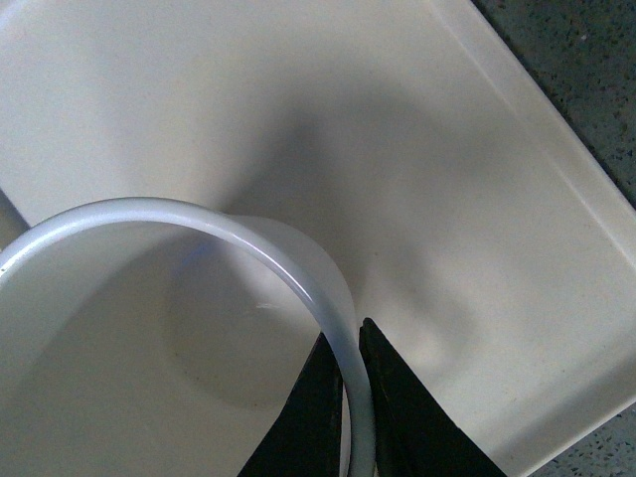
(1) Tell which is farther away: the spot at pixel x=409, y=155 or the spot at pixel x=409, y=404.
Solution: the spot at pixel x=409, y=155
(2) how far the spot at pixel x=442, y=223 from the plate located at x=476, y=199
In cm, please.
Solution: 1.8 cm
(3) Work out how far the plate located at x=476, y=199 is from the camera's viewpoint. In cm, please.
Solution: 16.8 cm
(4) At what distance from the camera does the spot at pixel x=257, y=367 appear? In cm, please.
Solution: 17.1 cm
